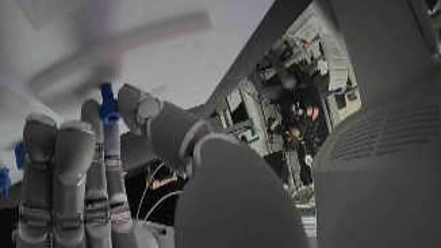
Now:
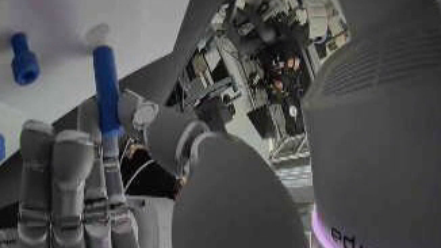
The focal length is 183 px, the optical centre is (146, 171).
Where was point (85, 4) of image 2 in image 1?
[159, 71]
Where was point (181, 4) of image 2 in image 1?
[223, 72]
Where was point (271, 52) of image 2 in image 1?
[291, 98]
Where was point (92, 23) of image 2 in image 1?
[158, 83]
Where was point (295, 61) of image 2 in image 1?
[314, 110]
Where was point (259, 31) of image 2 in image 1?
[280, 77]
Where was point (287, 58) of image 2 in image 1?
[306, 107]
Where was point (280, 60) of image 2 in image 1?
[300, 107]
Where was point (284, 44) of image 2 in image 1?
[304, 92]
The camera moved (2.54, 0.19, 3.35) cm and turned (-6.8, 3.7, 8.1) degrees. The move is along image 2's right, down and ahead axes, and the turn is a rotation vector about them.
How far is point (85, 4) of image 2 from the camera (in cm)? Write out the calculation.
Same point in image 1: (159, 71)
Lens distortion: too large to triangulate
Depth by eye ≈ 8.0 cm
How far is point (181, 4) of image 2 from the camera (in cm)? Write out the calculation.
Same point in image 1: (223, 72)
Lens distortion: too large to triangulate
Depth by eye ≈ 12.8 cm
